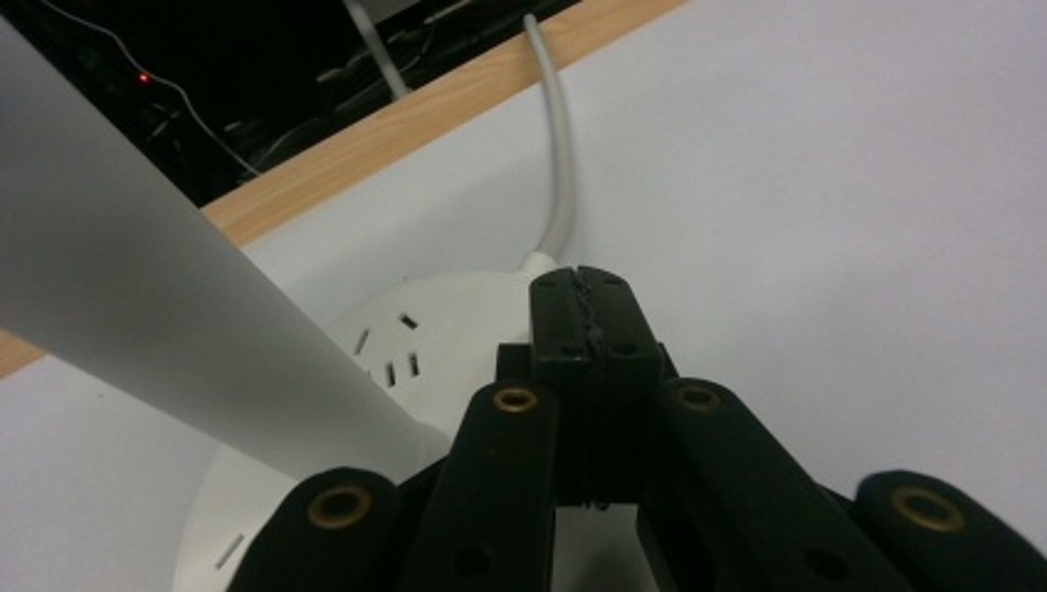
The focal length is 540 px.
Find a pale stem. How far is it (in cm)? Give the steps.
Position in the image: (159, 307)
Opposite edges: (90, 374), (221, 236)
Span in the image = sqrt((221 - 90)^2 + (374 - 236)^2) = 190 px
Real span ≈ 2.2 cm
Depth = focal length * real span / span in the image = 540 * 2.2 / 190 = 6.3 cm
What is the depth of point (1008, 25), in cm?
18.1
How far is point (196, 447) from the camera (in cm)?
18.4
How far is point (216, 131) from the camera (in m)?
1.702
